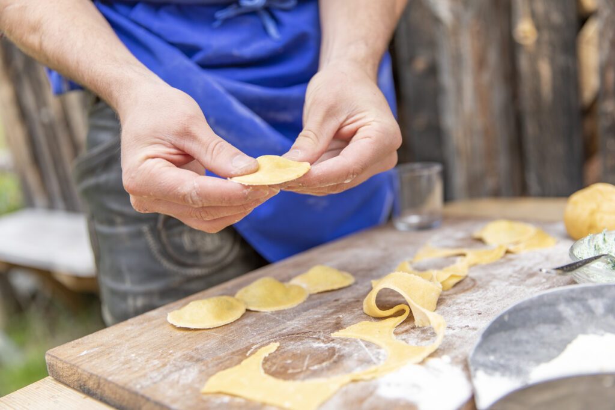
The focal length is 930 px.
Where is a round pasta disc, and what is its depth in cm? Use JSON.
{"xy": [274, 171], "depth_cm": 75.4}
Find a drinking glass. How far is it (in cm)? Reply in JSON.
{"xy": [417, 196], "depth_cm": 104.0}
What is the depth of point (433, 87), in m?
1.341
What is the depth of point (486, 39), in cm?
130.5
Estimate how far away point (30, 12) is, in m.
0.850
